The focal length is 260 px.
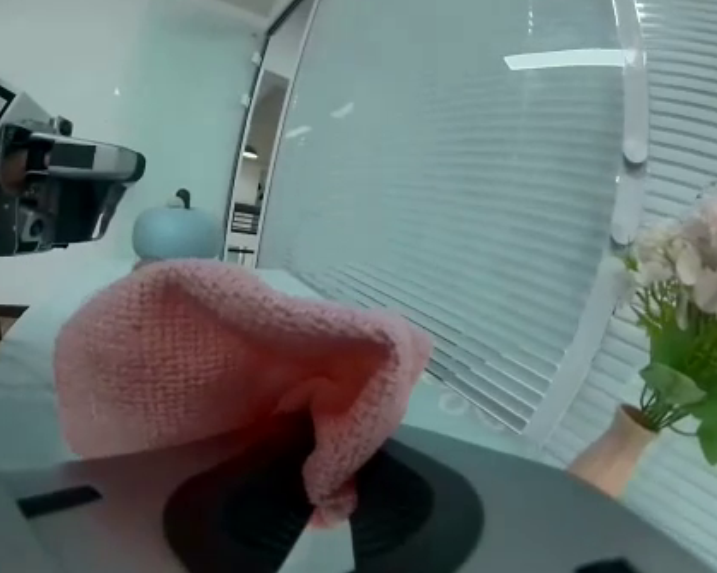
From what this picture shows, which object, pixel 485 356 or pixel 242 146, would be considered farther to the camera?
pixel 242 146

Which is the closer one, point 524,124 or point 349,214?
point 524,124

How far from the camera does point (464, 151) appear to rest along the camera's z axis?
15.63 inches

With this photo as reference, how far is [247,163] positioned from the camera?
1841mm

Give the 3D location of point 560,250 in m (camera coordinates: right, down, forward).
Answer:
(0.264, -0.047, 0.294)

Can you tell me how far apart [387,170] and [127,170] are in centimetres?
48.5

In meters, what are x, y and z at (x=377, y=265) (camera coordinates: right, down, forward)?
(0.041, -0.044, 0.557)

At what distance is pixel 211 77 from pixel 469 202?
201.1 cm

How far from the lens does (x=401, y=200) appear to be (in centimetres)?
50.8

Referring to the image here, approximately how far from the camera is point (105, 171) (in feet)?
0.448

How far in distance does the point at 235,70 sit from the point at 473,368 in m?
2.220

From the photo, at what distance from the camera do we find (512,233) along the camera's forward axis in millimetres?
345

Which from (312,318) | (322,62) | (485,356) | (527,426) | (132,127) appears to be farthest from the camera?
(132,127)

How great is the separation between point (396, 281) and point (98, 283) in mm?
621

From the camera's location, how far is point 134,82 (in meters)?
1.049

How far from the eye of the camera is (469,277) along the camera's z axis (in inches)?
15.64

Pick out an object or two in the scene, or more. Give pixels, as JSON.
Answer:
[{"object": "teal knob", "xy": [177, 226]}, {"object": "cloth", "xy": [228, 360]}]

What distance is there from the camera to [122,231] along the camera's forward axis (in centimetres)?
136.0
